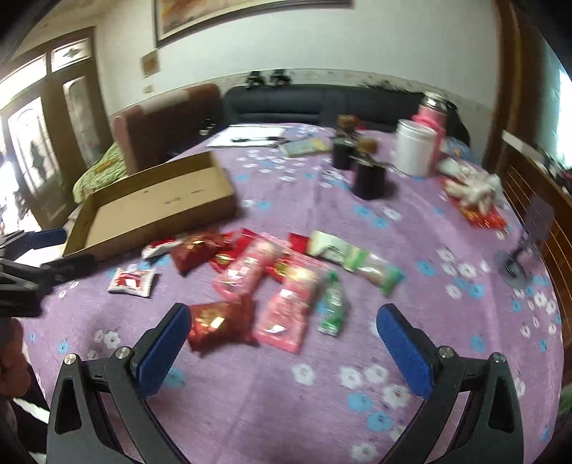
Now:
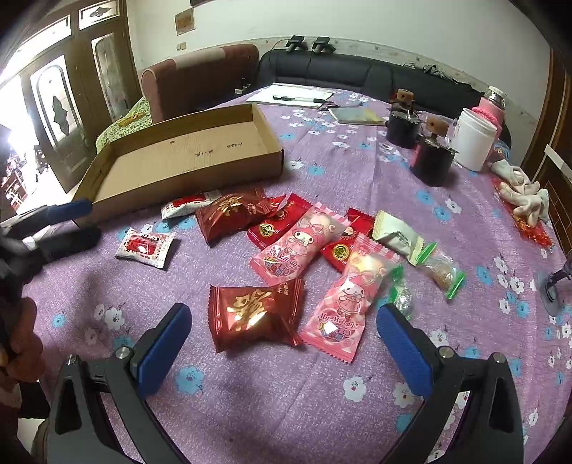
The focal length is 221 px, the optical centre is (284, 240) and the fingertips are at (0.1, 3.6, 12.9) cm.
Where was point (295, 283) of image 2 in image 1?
[246, 296]
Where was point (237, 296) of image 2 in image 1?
[203, 310]
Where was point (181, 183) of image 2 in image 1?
[155, 229]
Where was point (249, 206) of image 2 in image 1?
[209, 242]
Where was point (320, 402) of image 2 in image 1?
[276, 387]
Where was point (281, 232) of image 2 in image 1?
[235, 259]
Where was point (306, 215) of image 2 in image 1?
[253, 243]
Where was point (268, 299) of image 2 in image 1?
[226, 309]
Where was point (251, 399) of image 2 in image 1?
[221, 388]
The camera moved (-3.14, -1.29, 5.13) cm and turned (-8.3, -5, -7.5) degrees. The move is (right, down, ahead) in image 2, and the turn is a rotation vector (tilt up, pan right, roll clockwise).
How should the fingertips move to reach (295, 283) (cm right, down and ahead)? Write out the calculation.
Match in image 1: (246, 296)
Lens distortion: too large to triangulate
Depth by eye ≈ 16.2 cm
Right of the camera = (x - centre x) × depth / focal length = (295 - 284) × 16.2 / 221 = 0.8 cm
Down from the camera = (y - centre y) × depth / focal length = (283 - 240) × 16.2 / 221 = 3.2 cm
From the fingertips = (right, down, depth) - fingertips = (0.8, 3.2, 16.2) - (0.1, 3.6, 12.9) = (0.7, -0.4, 3.3) cm
Is that point where the fingertips would close? no
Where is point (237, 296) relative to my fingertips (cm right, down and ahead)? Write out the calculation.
Match in image 1: (203, 310)
Lens distortion: too large to triangulate
Depth by eye ≈ 14.9 cm
Right of the camera ≈ -3.3 cm
Down from the camera ≈ 4.0 cm
From the fingertips = (right, down, depth) - fingertips = (-3.3, 4.0, 14.9) - (0.1, 3.6, 12.9) = (-3.4, 0.4, 2.0) cm
Is that point where the fingertips would close? no
